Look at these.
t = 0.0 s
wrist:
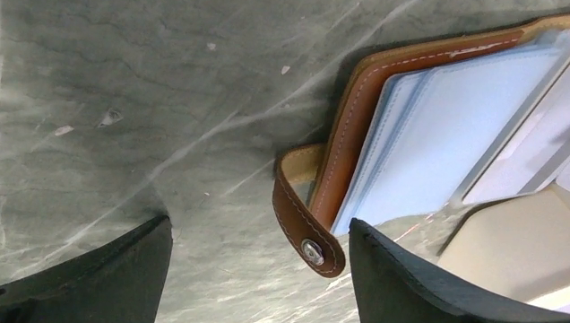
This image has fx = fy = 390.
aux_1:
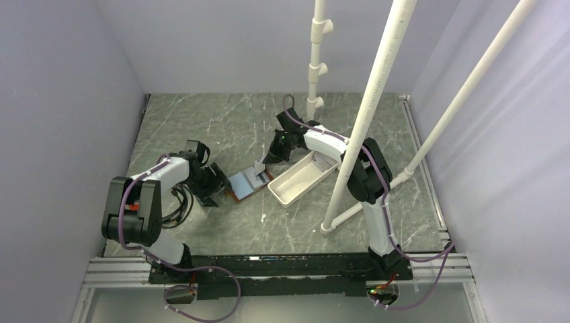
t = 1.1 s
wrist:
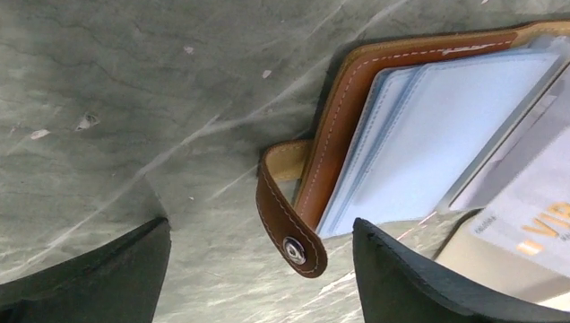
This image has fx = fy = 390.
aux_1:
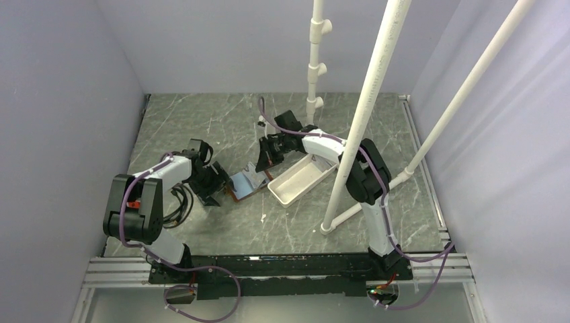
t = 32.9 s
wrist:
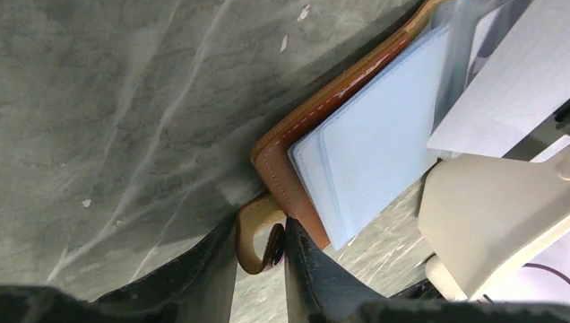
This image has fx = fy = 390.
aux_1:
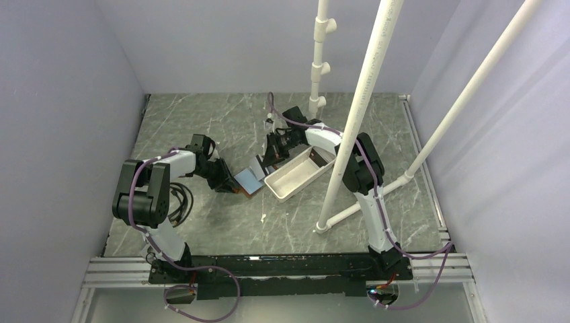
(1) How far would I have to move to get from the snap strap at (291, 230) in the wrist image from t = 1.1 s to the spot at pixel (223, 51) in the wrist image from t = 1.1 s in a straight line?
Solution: A straight line from the snap strap at (291, 230) in the wrist image from t = 1.1 s to the spot at pixel (223, 51) in the wrist image from t = 1.1 s would be 5.8cm long.
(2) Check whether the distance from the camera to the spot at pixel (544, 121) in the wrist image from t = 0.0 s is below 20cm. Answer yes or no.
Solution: yes
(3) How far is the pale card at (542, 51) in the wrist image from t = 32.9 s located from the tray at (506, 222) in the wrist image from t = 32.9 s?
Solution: The pale card at (542, 51) in the wrist image from t = 32.9 s and the tray at (506, 222) in the wrist image from t = 32.9 s are 10.1cm apart.
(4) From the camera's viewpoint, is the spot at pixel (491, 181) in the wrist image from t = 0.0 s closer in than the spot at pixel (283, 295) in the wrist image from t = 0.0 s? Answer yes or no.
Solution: yes
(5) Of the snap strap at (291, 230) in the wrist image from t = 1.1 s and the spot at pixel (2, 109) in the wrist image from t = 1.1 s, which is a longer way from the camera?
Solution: When the snap strap at (291, 230) in the wrist image from t = 1.1 s and the spot at pixel (2, 109) in the wrist image from t = 1.1 s are compared by camera distance, the farther is the snap strap at (291, 230) in the wrist image from t = 1.1 s.
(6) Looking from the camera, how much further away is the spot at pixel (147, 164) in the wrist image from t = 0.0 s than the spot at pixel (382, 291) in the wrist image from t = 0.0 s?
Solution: The camera's distance to the spot at pixel (147, 164) in the wrist image from t = 0.0 s is greater than its distance to the spot at pixel (382, 291) in the wrist image from t = 0.0 s by 2.1cm.
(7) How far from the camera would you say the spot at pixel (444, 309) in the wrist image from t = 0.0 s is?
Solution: The camera sees the spot at pixel (444, 309) in the wrist image from t = 0.0 s at a depth of 6.7cm.
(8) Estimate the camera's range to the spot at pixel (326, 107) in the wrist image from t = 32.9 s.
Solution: The spot at pixel (326, 107) in the wrist image from t = 32.9 s is at a depth of 11.3cm.
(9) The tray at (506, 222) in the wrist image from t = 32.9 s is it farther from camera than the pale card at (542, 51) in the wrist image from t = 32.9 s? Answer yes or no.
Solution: yes
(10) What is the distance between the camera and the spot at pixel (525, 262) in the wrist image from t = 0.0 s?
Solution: The distance between the lens and the spot at pixel (525, 262) in the wrist image from t = 0.0 s is 22.5cm.
